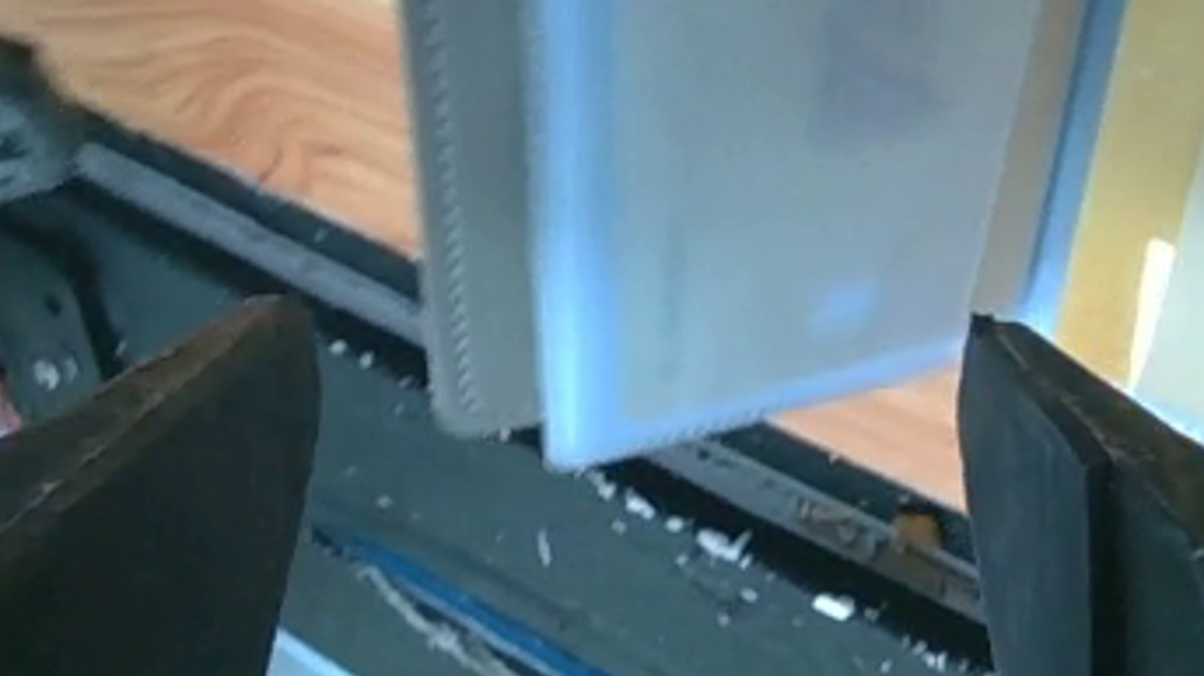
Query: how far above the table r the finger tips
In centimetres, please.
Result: 6.2 centimetres
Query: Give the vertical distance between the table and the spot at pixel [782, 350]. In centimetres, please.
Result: 3.8 centimetres
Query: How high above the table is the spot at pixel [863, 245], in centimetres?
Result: 3.0 centimetres
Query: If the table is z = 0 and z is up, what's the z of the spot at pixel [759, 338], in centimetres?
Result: 4.0 centimetres
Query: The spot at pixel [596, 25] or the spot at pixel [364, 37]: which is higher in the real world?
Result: the spot at pixel [596, 25]
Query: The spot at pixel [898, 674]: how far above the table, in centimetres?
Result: 0.0 centimetres
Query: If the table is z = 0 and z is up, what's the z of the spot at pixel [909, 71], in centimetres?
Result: 2.8 centimetres
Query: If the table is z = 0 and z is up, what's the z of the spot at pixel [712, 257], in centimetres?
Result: 4.5 centimetres
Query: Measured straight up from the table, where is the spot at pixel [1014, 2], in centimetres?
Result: 1.9 centimetres
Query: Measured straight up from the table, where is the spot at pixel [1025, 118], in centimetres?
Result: 1.6 centimetres
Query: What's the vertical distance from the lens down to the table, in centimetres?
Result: 15.1 centimetres
